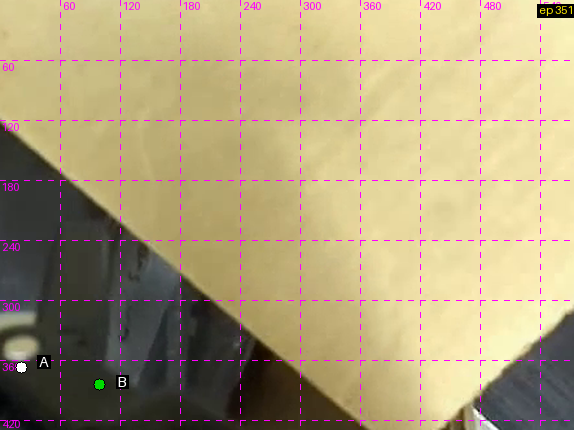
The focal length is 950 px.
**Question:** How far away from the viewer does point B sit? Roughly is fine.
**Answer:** about 107 millimeters

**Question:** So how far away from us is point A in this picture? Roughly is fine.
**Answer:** about 109 millimeters

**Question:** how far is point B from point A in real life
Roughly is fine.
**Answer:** about 10 millimeters

